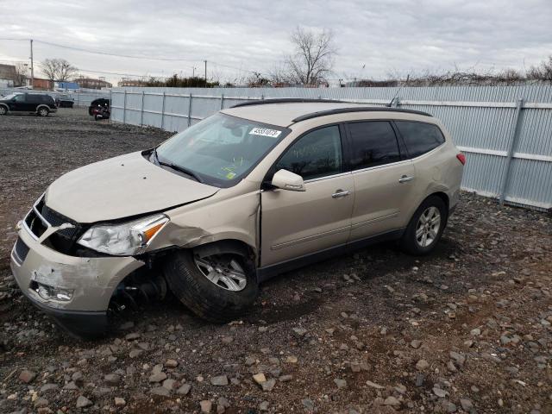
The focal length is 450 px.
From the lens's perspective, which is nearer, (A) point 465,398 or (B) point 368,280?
(A) point 465,398

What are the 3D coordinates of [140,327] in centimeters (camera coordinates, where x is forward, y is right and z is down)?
(352, -106, 94)

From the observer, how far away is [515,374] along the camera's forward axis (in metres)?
3.25

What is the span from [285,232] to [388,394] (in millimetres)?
1538

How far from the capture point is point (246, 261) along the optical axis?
12.2ft

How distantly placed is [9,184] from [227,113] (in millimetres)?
5826

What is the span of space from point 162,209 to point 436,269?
3.35 m

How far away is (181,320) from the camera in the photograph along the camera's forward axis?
11.9ft

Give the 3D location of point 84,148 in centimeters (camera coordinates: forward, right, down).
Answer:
(1462, -621, -188)

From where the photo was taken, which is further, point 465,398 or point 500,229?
point 500,229

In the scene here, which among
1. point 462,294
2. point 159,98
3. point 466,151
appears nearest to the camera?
point 462,294

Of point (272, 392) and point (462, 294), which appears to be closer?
point (272, 392)

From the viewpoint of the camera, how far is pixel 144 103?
25922mm

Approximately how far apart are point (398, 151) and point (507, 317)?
6.48 ft

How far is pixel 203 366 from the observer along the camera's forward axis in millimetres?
3100

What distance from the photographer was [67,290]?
302 centimetres

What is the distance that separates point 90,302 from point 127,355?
18.5 inches

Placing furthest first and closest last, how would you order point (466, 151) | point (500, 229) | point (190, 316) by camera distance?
point (466, 151)
point (500, 229)
point (190, 316)

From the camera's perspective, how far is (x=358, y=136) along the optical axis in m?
4.57

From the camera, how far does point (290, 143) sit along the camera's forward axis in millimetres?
3953

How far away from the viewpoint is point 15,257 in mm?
3416

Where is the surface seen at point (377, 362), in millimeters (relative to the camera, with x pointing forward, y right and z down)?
(3289, 737, 1133)

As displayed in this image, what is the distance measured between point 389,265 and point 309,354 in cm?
219
